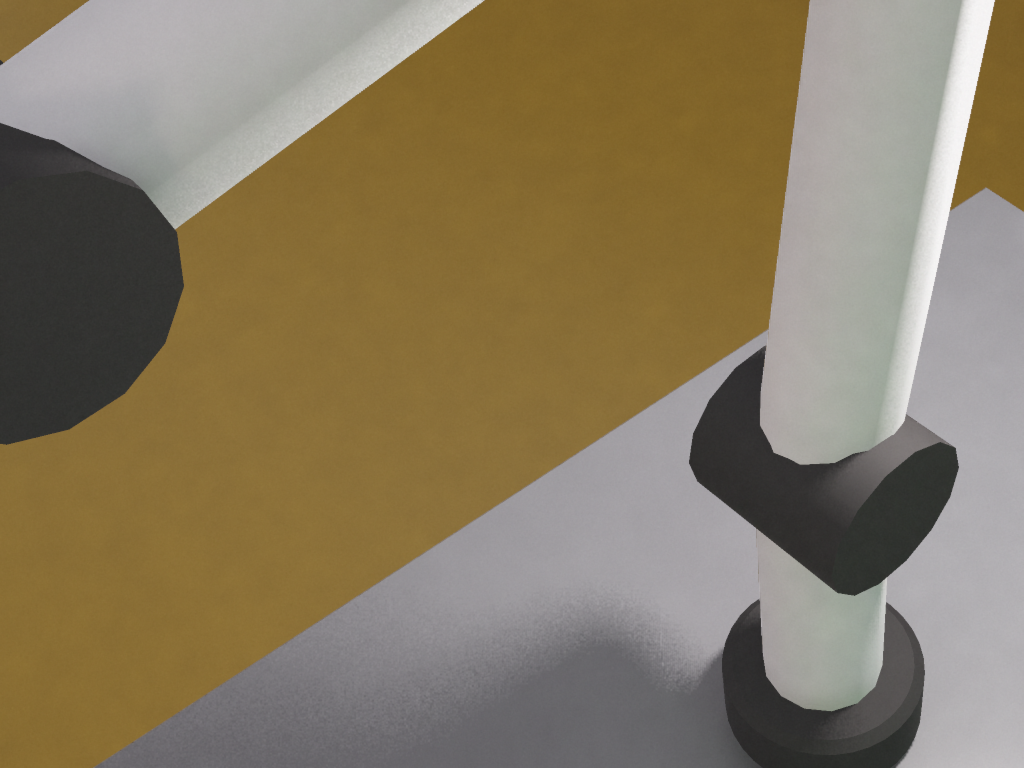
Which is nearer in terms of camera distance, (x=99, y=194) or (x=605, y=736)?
(x=99, y=194)

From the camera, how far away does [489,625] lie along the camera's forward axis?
2.188ft

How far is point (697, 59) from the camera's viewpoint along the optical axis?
84.67 inches

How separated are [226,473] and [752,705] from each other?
1271 millimetres

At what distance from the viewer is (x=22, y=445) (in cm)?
186.2

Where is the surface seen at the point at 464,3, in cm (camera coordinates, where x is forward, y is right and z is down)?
(30.6, -0.9, -7.5)

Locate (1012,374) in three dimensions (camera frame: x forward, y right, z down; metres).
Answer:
(0.713, 0.230, -0.004)

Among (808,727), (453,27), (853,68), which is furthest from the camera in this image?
(453,27)

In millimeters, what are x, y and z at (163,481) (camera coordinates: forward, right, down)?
(1791, -402, 112)

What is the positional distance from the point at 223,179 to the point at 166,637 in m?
1.413

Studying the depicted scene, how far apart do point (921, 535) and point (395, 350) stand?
4.584ft

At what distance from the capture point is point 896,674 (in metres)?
0.584

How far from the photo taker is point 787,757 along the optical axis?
58.1 cm

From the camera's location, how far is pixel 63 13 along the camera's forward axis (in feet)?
8.098

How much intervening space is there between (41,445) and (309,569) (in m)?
0.409

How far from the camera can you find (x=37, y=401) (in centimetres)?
29.9

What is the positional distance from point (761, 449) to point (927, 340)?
0.916 ft

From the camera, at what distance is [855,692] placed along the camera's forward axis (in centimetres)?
57.2

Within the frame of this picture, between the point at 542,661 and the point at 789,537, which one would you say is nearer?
the point at 789,537

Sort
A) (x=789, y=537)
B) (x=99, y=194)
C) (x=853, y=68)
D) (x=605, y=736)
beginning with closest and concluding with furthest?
1. (x=99, y=194)
2. (x=853, y=68)
3. (x=789, y=537)
4. (x=605, y=736)

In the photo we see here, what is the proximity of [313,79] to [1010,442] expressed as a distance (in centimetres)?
47.8

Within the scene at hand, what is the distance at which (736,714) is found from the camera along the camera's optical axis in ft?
1.943
